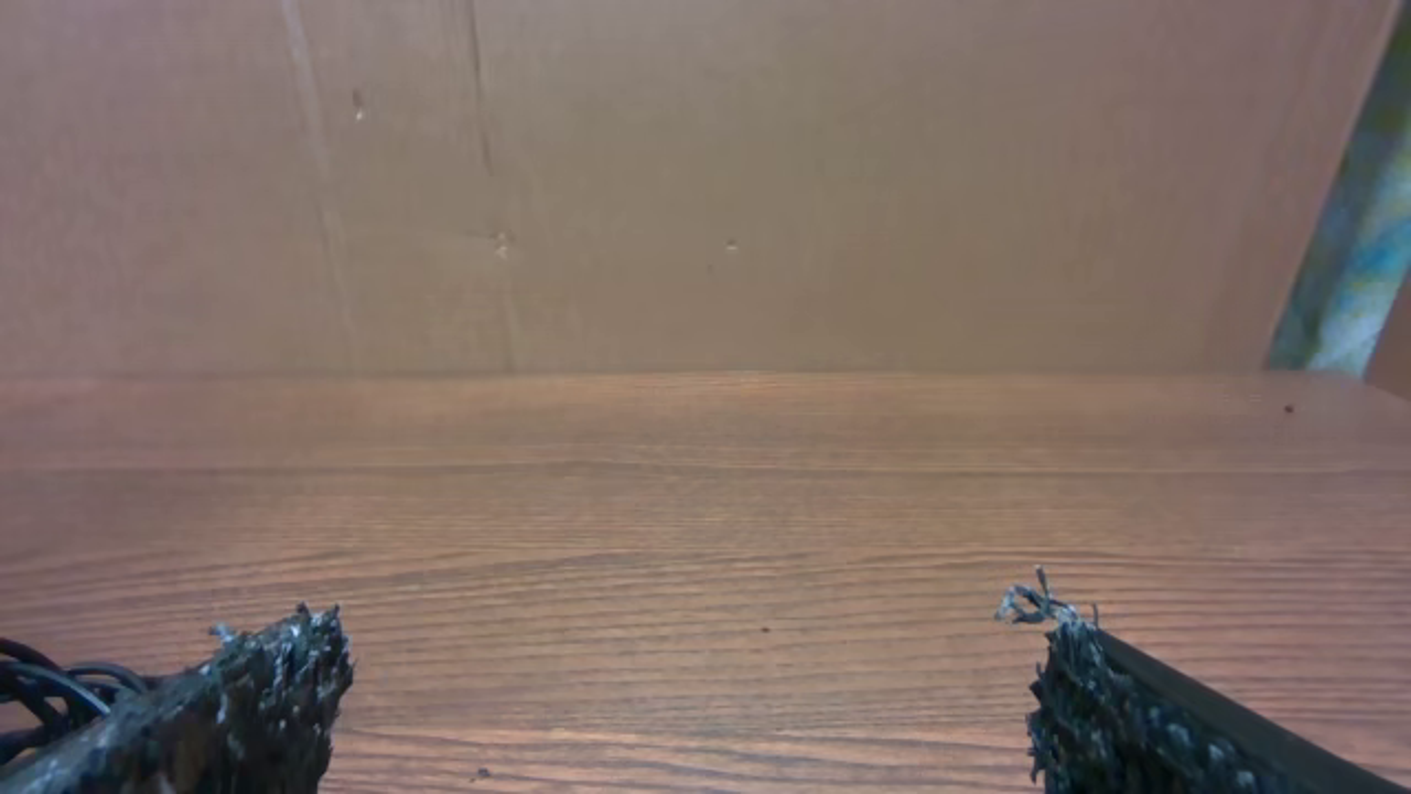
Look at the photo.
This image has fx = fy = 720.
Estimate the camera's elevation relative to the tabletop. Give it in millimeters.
The camera is at 256 mm.
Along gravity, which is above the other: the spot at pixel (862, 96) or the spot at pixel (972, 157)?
The spot at pixel (862, 96) is higher.
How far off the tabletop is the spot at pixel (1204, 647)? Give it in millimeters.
Its height is 0 mm.
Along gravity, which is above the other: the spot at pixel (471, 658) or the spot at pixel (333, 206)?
The spot at pixel (333, 206) is higher.
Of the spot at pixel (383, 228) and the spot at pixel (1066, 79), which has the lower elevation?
The spot at pixel (383, 228) is lower.
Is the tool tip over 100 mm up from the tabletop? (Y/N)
Y.
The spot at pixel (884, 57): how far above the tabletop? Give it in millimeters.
Its height is 253 mm.
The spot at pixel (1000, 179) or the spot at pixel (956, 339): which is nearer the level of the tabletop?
The spot at pixel (956, 339) is lower.
